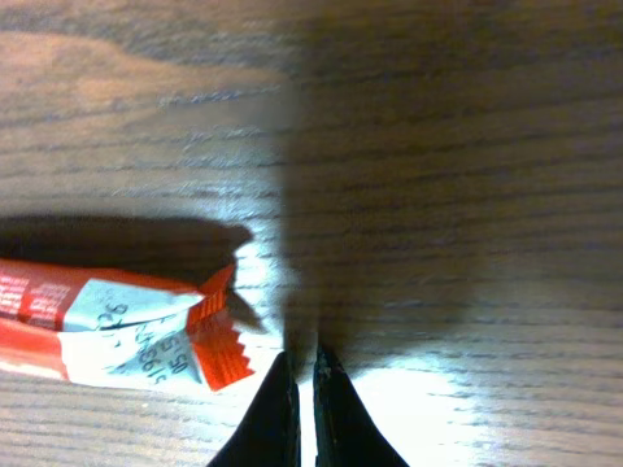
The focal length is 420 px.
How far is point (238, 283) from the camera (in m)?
0.09
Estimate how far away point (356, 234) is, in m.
0.08
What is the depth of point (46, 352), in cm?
8.8
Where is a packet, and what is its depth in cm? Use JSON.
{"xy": [107, 328], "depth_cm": 8.4}
